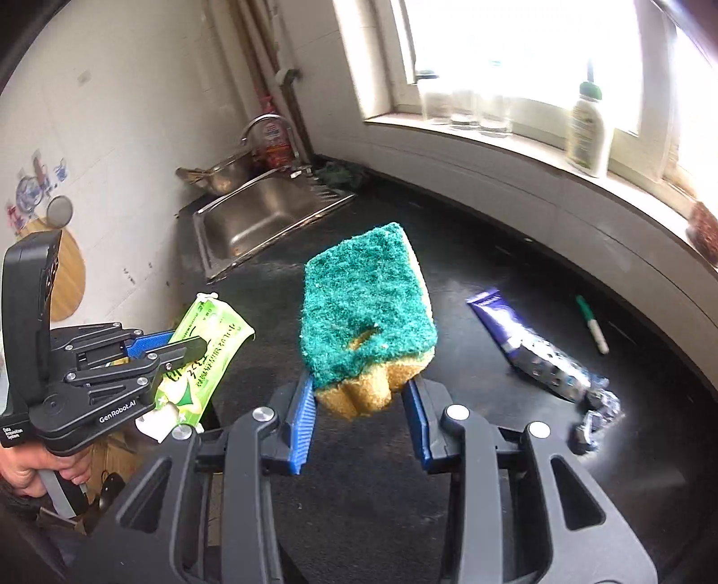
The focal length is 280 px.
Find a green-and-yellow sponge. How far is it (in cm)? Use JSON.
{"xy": [369, 310], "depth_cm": 10.7}
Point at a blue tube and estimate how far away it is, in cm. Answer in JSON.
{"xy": [525, 346], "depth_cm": 26.2}
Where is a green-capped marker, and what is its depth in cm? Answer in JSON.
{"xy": [592, 323], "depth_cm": 28.2}
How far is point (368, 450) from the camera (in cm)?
26.3
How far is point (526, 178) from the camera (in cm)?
32.2
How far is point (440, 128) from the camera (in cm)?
40.8
